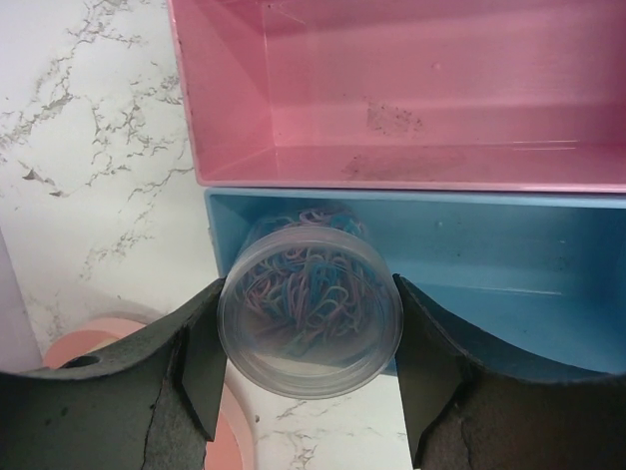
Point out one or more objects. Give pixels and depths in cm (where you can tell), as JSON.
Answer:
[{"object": "light blue bin", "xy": [511, 257], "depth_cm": 18.9}, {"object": "round clear tub", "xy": [310, 320]}]

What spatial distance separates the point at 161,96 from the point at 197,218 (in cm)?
7.2

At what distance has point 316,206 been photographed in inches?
5.88

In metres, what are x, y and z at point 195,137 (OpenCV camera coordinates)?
(-0.042, -0.035, 0.140)

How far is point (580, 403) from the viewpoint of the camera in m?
0.031

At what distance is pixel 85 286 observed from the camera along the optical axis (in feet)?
0.964

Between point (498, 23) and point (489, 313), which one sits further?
point (489, 313)

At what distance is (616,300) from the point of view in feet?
0.571

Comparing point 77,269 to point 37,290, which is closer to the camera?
point 77,269

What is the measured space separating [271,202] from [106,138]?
0.144 meters

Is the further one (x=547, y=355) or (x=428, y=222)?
(x=428, y=222)

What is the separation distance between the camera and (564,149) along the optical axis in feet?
0.535

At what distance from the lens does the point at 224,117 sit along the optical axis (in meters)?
0.157

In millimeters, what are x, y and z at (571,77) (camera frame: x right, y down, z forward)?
(106, -65, 158)

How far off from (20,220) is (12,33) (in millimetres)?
129

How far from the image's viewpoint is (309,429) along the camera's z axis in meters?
0.274

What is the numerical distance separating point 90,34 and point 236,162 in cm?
13.6

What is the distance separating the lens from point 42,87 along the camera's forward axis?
243 millimetres
